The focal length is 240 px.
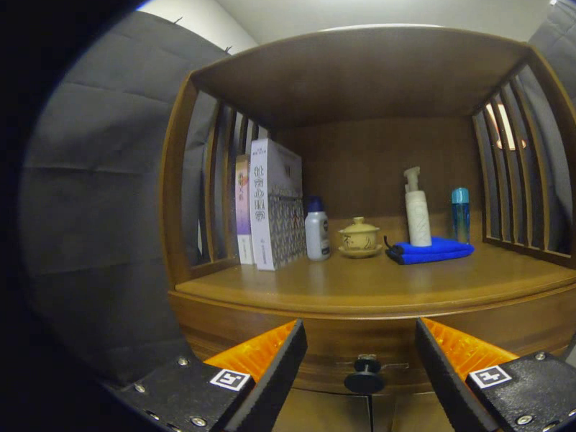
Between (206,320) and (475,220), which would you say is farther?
(475,220)

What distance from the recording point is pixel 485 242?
0.382m

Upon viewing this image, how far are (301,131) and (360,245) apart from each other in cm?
37.8

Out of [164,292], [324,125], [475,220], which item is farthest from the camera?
[164,292]

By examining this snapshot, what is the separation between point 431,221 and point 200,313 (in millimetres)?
496

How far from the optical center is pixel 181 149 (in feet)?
1.037

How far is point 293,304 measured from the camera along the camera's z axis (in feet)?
0.740

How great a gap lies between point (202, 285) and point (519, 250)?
1.656ft

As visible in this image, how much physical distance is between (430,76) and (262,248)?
1.460 ft

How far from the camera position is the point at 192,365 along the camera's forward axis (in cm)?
7.7

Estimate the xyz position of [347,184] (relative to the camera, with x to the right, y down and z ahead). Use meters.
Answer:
(0.137, -0.086, 0.535)

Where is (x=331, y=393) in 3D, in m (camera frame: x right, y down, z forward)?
(0.027, 0.225, 0.187)

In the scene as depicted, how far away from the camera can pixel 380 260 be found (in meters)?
0.376

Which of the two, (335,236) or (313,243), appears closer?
(313,243)

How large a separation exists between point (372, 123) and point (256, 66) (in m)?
0.340

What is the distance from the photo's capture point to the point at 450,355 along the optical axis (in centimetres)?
7.5

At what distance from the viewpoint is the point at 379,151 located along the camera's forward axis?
506mm

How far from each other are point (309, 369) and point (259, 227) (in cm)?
25.0

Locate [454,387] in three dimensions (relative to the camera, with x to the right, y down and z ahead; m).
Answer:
(0.055, 0.077, 0.048)

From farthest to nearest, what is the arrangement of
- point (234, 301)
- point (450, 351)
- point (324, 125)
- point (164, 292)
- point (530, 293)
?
point (164, 292)
point (324, 125)
point (234, 301)
point (530, 293)
point (450, 351)

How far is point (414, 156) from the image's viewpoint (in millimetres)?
473

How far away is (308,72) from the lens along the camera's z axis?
32.5cm

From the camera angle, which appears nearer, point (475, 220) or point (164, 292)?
point (475, 220)
